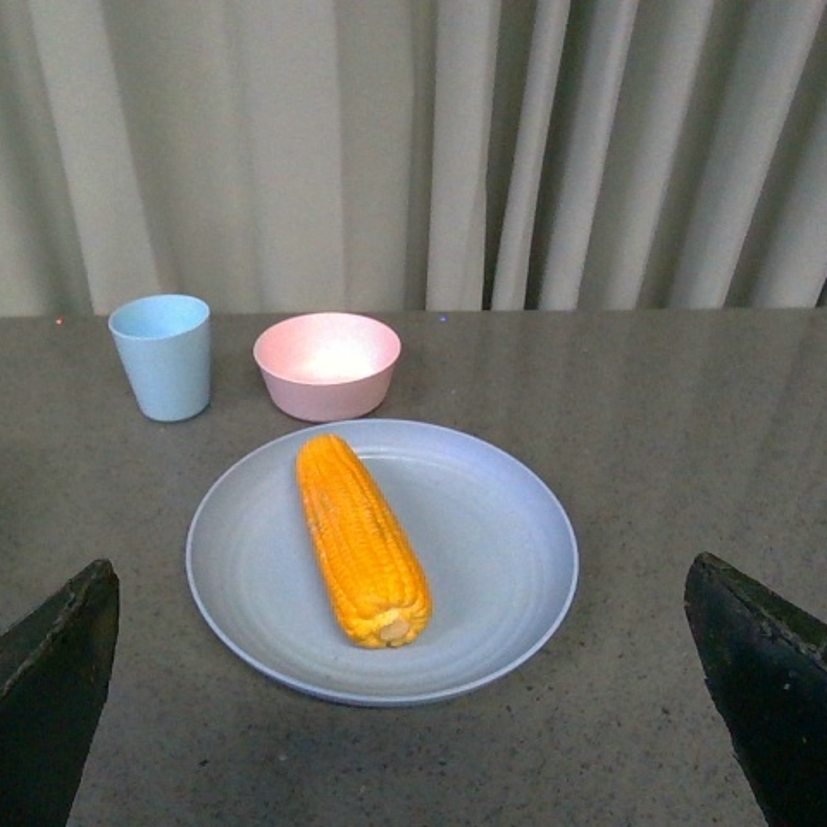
width of the corn at (374, 581) in scene (cm): 4.8
the corn at (374, 581) distance from lens (cm): 34.9
the plate at (490, 533) camera range (cm): 43.6
